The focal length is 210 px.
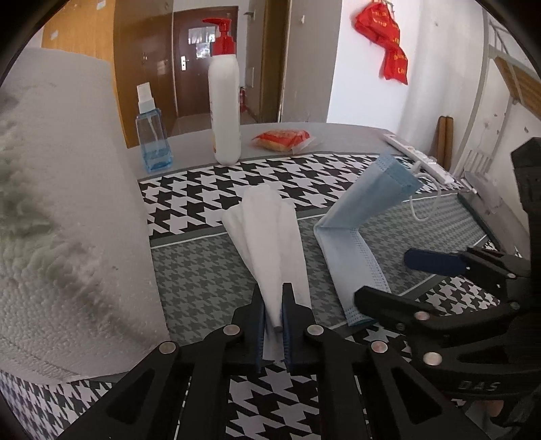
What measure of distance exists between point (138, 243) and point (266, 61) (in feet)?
8.878

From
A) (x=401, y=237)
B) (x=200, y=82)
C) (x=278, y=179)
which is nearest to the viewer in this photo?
(x=401, y=237)

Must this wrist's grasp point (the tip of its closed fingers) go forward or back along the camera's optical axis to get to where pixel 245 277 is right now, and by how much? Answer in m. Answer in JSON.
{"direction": "forward", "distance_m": 0.021}

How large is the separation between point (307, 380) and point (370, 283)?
0.081 m

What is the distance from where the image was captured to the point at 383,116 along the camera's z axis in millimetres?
1206

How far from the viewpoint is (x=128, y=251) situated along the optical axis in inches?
3.74

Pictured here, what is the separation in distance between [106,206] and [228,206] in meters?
0.135

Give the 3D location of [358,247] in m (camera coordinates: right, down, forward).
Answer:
(0.073, 0.010, 0.165)

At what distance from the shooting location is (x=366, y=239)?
182 millimetres

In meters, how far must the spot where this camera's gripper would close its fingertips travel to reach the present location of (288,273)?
0.015

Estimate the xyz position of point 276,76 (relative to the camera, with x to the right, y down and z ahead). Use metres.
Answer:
(0.057, -1.945, 2.008)

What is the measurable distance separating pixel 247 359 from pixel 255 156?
266 millimetres

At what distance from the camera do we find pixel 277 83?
2079 mm

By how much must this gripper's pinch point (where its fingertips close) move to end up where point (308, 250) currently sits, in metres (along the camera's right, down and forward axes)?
(0.031, -0.023, 0.040)

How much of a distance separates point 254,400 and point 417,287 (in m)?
0.156

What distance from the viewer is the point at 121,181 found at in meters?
0.099

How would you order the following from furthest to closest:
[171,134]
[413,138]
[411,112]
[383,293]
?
[171,134], [413,138], [411,112], [383,293]

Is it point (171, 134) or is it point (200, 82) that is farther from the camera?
point (200, 82)

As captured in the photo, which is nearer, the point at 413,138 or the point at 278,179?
the point at 278,179

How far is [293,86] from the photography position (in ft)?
4.663

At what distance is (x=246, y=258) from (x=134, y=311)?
0.079 meters

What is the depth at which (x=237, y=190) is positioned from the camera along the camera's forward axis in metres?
0.222

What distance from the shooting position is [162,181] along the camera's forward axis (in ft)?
0.768

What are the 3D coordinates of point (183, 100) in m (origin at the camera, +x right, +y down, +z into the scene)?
(-1.483, -2.257, 2.700)

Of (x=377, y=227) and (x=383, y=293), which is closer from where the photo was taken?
(x=383, y=293)

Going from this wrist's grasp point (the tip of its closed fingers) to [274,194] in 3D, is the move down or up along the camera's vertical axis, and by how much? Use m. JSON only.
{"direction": "up", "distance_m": 0.067}

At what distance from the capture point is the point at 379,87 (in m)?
1.023
